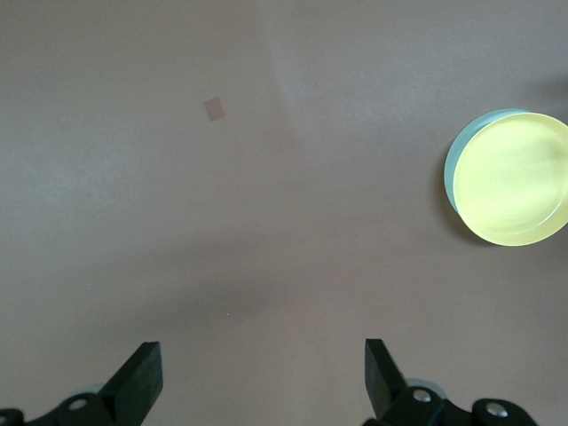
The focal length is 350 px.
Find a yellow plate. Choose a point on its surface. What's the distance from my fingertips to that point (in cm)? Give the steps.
Where the fingertips would meet: at (265, 346), depth ≈ 16.4 cm
Yellow plate: at (511, 169), depth ≈ 50.1 cm
Ahead = object depth - fingertip depth = 50.1 - 16.4 = 33.7 cm
Right of the fingertips ≈ 34.1 cm
Down from the fingertips ≈ -13.2 cm
Straight-line distance = sqrt(ahead^2 + right^2 + down^2) = sqrt(33.7^2 + 34.1^2 + (-13.2)^2) = 49.7 cm
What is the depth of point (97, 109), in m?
0.509
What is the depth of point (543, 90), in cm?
49.0
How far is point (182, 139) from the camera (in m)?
0.512
